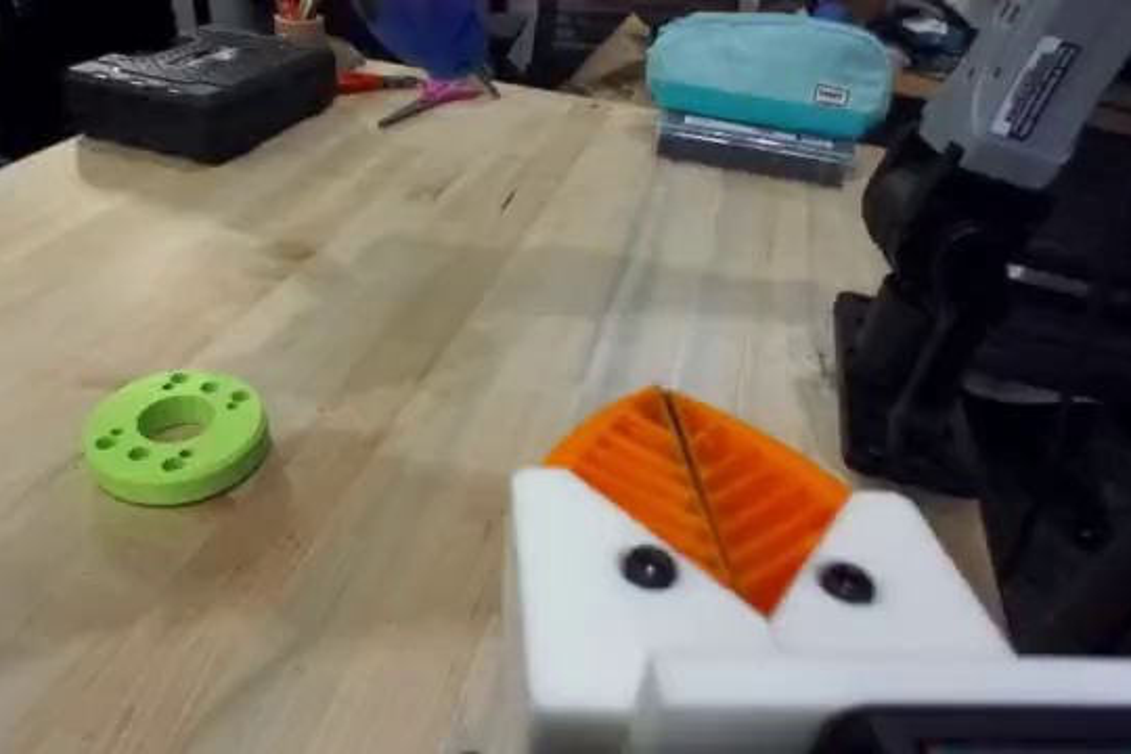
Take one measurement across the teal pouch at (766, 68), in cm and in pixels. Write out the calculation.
True size ≈ 23.2 cm
Opposite edges: (652, 48), (891, 90)
Size in pixels = √((891 - 652)² + (90 - 48)²) = 243 px
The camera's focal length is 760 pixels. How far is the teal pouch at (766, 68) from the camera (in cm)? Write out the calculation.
Distance = focal length × true size / size in pixels = 760 × 23.2 / 243 = 72.6 cm
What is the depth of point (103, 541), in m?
0.35
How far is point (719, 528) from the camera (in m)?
0.13
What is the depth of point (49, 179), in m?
0.66
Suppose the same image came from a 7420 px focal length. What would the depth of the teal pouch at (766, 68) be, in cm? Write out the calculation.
Distance = focal length × true size / size in pixels = 7420 × 23.2 / 243 = 708.4 cm
